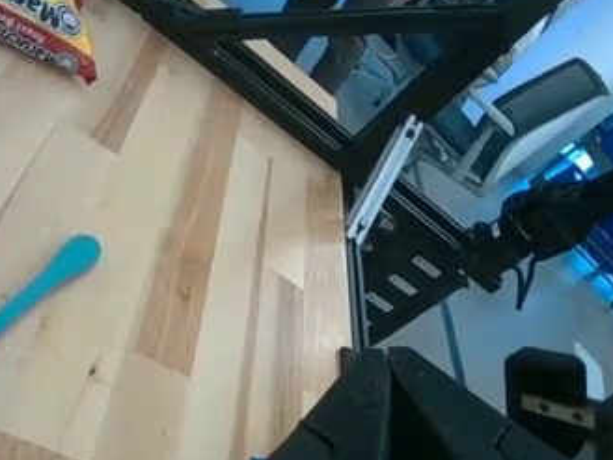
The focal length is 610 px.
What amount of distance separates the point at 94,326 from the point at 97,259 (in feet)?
0.161

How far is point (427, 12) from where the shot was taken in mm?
591

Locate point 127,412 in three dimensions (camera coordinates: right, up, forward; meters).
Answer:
(-0.093, -0.095, 0.313)

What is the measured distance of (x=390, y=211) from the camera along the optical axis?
737mm

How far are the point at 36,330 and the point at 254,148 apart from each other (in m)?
0.330

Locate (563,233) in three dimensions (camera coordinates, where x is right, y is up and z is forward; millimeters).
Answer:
(317, -5, 729)

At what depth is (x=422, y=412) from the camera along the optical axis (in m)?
0.078

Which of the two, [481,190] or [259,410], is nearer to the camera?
[259,410]

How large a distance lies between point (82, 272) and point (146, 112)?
194mm

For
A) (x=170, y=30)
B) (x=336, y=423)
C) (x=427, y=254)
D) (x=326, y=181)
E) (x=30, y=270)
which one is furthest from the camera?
(x=427, y=254)

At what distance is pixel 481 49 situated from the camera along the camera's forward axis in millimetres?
609

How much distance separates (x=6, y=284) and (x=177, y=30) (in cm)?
37.1

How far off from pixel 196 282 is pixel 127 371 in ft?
0.320

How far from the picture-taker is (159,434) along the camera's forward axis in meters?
0.317

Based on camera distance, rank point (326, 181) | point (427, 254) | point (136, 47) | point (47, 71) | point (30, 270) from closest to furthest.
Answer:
point (30, 270) → point (47, 71) → point (136, 47) → point (326, 181) → point (427, 254)

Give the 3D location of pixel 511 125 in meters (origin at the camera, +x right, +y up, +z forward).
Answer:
(0.925, 0.468, 2.708)

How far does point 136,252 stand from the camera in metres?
0.394

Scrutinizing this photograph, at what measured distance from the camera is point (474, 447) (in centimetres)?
6.6

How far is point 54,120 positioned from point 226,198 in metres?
0.144

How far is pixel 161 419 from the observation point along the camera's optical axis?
324 millimetres

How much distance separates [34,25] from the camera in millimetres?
423

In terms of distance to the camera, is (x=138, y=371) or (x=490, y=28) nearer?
(x=138, y=371)

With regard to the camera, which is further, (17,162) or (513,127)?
(513,127)
